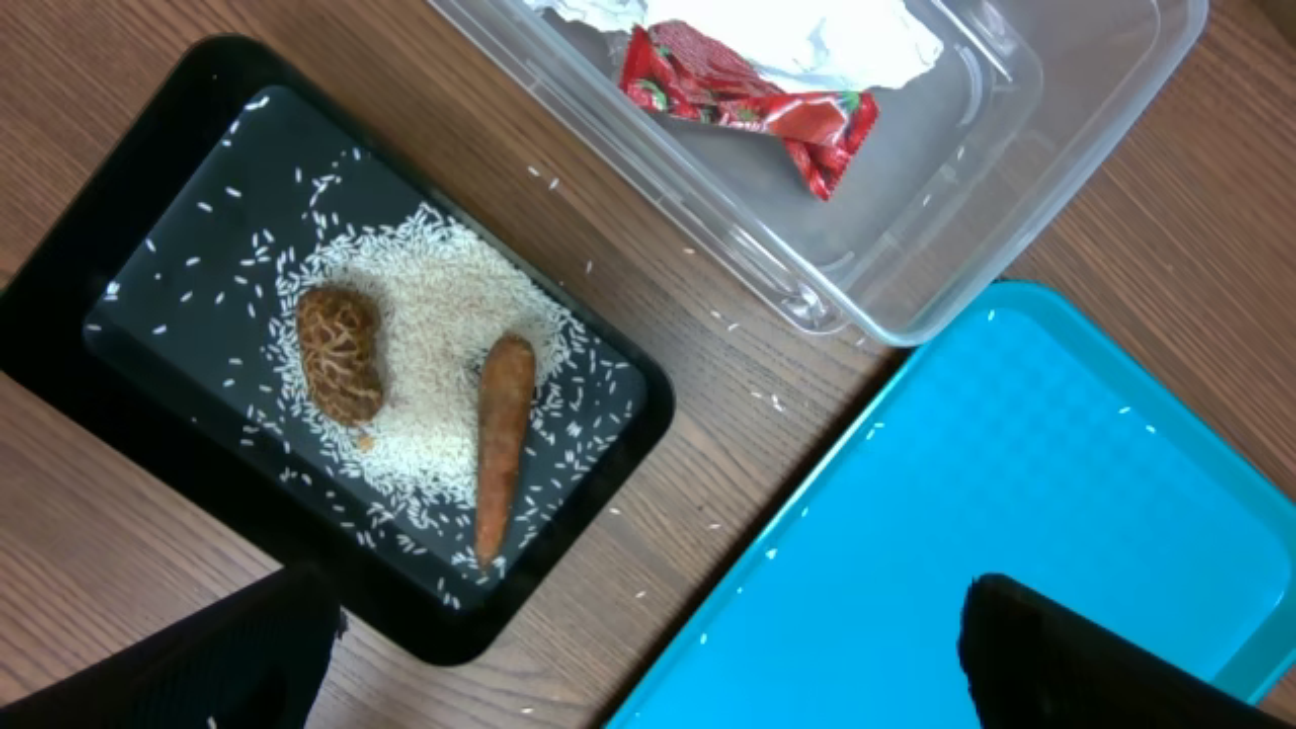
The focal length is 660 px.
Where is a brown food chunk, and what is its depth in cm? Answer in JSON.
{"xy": [335, 312], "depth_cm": 30.9}
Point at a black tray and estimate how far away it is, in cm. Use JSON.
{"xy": [235, 124], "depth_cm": 31.6}
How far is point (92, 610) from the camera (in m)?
0.34
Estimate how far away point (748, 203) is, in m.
0.34
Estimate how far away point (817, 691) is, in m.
0.38
